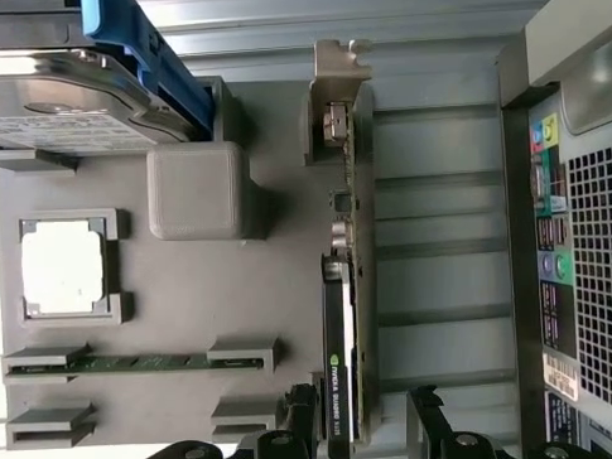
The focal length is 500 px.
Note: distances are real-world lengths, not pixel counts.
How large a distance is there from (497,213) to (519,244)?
0.025 metres

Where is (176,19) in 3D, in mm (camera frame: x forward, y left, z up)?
(301, 76, 123)

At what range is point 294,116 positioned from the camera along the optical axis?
290mm

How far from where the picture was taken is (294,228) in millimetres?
289

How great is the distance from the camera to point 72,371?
0.871 feet

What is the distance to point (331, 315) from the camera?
21.2 centimetres

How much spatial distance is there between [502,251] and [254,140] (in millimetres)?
160

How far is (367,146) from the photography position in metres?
0.289

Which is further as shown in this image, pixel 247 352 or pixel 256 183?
pixel 256 183

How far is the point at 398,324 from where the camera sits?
11.44 inches

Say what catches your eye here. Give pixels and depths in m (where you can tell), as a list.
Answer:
- tray (186,279): 0.291 m
- gpu (361,260)

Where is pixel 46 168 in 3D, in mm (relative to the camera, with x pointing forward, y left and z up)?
(285, 144, 34)

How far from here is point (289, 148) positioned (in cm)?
29.0

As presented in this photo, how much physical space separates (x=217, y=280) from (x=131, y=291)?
0.050 metres

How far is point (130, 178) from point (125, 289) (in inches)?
2.53

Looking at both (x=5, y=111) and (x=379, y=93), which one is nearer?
(x=5, y=111)

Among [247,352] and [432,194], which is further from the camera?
[432,194]

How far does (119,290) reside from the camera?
29.1cm
